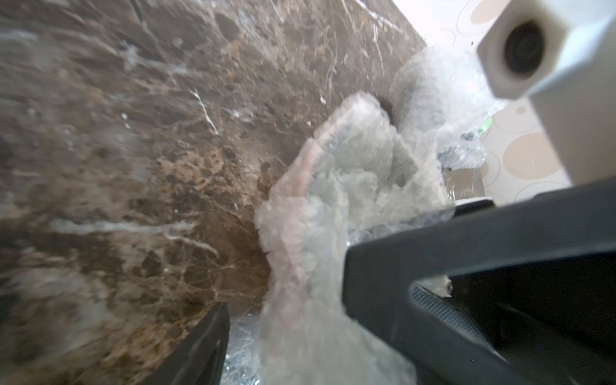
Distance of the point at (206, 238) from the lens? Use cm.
The camera is 10.9 cm from the point at (206, 238).

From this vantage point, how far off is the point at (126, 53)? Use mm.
Its depth is about 101 mm.

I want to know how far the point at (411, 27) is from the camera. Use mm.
It's roughly 387 mm from the lens.

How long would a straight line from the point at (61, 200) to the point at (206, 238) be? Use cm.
The distance is about 5.4 cm.

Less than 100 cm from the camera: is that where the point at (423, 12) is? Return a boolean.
True

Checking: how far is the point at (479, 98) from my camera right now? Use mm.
The depth is 222 mm.

